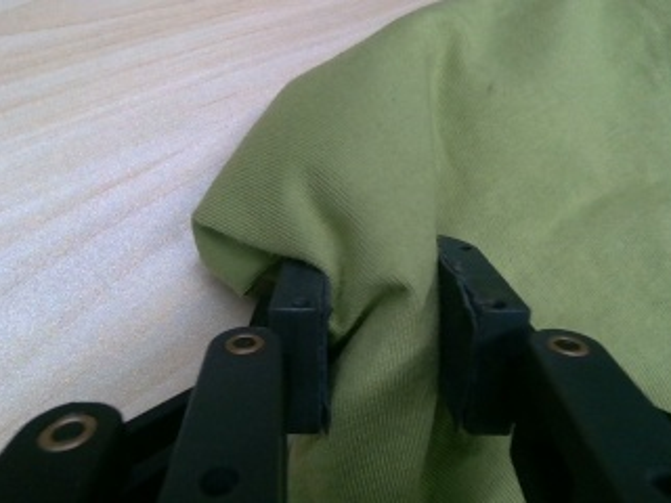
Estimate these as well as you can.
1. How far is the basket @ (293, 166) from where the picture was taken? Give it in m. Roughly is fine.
not in frame
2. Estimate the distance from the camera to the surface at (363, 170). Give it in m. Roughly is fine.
0.09
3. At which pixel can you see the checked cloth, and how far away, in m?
no checked cloth visible
